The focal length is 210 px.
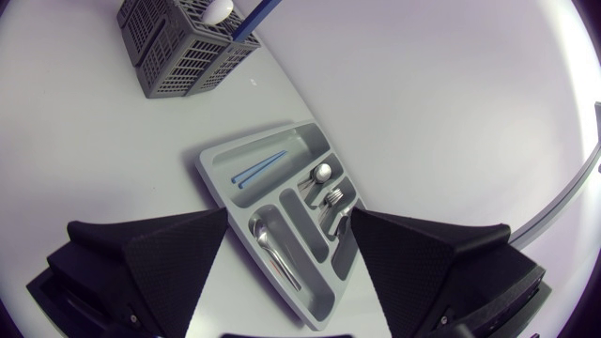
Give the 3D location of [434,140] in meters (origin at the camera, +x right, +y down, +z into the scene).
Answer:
(0.477, -0.060, 0.600)

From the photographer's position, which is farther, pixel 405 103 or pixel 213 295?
pixel 405 103

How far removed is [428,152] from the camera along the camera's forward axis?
2.025ft

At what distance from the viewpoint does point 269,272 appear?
219mm

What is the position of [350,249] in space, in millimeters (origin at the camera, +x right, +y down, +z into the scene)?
(119, 183, 392)

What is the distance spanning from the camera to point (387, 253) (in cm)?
6.9

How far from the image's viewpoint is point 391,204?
71.3 cm

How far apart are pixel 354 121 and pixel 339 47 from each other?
26.2cm

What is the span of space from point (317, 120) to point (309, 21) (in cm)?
37.1

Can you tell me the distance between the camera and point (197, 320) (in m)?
0.15

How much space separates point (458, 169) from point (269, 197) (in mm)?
689

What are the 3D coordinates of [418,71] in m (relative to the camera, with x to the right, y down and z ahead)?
(0.411, -0.281, 0.565)

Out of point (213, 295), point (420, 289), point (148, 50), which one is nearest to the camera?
point (420, 289)

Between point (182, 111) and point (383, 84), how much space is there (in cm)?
60.1

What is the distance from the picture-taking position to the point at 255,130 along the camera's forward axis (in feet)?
1.31

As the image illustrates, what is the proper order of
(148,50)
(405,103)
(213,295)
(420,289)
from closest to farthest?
(420,289) < (213,295) < (148,50) < (405,103)

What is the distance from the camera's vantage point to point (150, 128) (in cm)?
21.5

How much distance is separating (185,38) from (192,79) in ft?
0.27

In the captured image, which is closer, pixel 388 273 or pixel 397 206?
pixel 388 273

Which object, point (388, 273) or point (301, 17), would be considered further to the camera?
point (301, 17)

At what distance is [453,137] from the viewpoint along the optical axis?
56.9 cm

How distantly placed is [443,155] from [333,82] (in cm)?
45.9

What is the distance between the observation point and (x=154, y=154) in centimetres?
20.7
